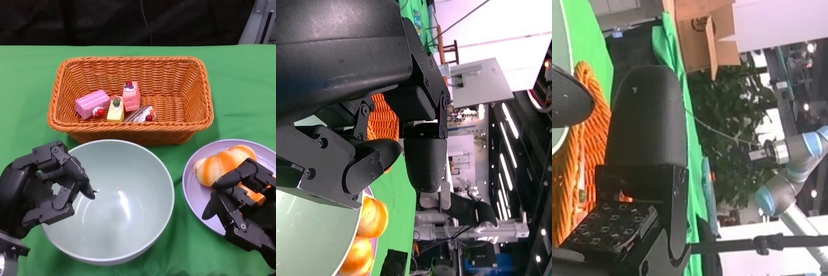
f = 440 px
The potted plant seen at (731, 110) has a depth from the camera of 4.68 m.
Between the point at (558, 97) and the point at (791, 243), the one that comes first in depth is the point at (558, 97).
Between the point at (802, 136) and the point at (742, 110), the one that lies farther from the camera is the point at (742, 110).
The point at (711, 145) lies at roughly 4.62 m from the camera.
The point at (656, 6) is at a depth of 2.29 m.
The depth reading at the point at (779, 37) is 2.93 m.
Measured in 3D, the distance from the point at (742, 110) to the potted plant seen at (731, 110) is 0.11 m.
